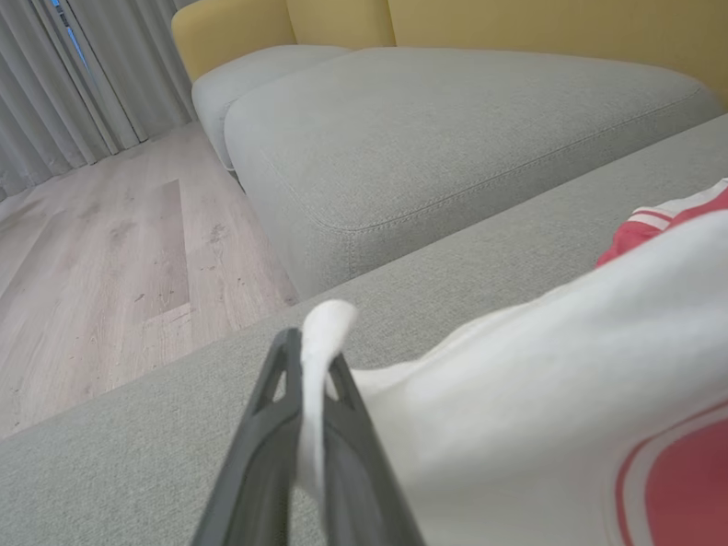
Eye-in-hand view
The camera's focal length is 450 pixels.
i need the depth for the spot at (445, 274)
A rough figure will do. Answer: The scene depth at the spot at (445, 274) is 0.3 meters.
Which is at less depth: the spot at (39, 162) or the spot at (246, 282)? Answer: In the comparison between the spot at (39, 162) and the spot at (246, 282), the closer to the camera is the spot at (246, 282).
Say which is nearer to the lens: the spot at (41, 63) or the spot at (436, 232). Answer: Between the spot at (41, 63) and the spot at (436, 232), the one more in the foreground is the spot at (436, 232).
I want to know how far the spot at (30, 178) is from the camera. A rough figure will do. Answer: The distance between the lens and the spot at (30, 178) is 3.0 meters.
